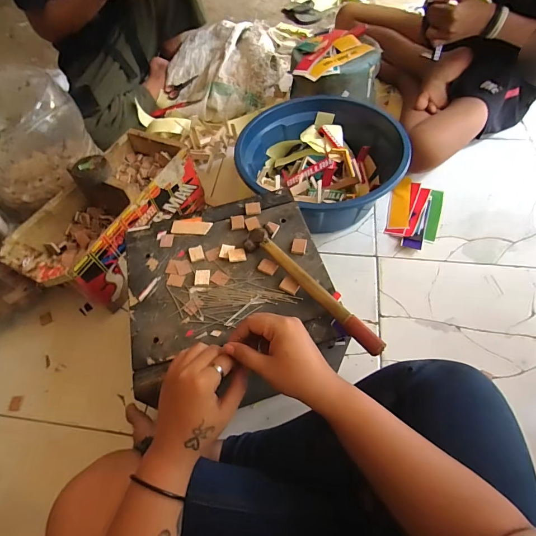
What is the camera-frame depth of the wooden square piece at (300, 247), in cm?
50.8
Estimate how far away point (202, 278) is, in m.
0.486
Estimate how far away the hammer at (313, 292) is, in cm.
45.9
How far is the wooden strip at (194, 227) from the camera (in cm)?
54.3
